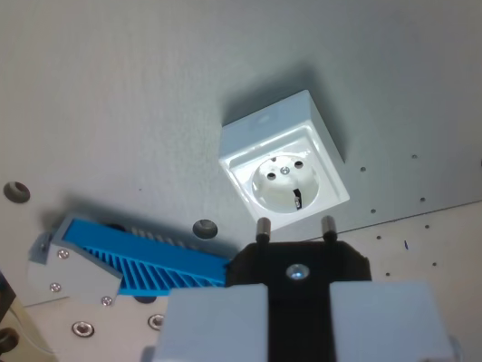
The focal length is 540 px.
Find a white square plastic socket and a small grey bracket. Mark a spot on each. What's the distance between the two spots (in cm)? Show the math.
White square plastic socket: at (280, 158), depth ≈ 33.3 cm
Small grey bracket: at (85, 279), depth ≈ 37.8 cm
Offset in the image plane ≈ 15.8 cm
Depth offset = 37.8 - 33.3 = 4.5 cm
Total distance = √(offset in the image plane² + depth offset²) = √(15.8² + 4.5²) = 16.4 cm
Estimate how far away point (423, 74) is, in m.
0.345
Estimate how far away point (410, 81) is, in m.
0.347
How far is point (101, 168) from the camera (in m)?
0.379
